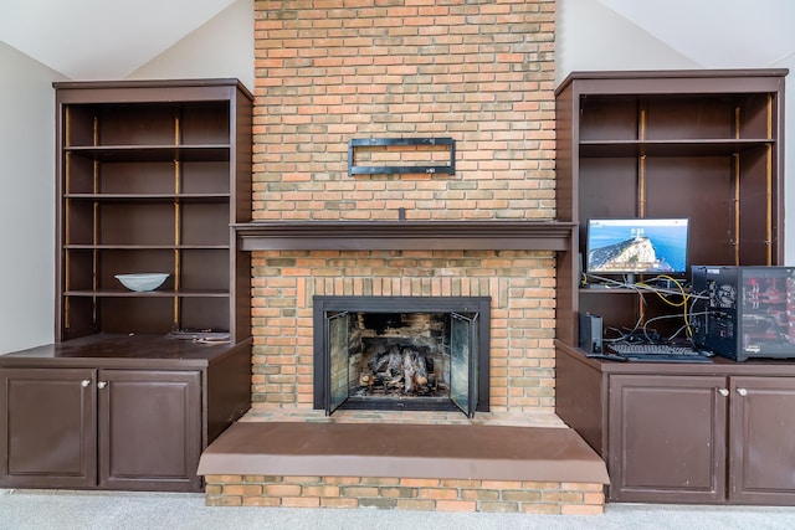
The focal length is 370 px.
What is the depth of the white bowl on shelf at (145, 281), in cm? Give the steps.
Edge pixels: (114, 276), (170, 276)
True span: about 36.3 cm
Span in pixels = 170 - 114 = 56 px
Distance = focal length * true span / span in pixels = 370 * 36.3 / 56 = 239.8 cm
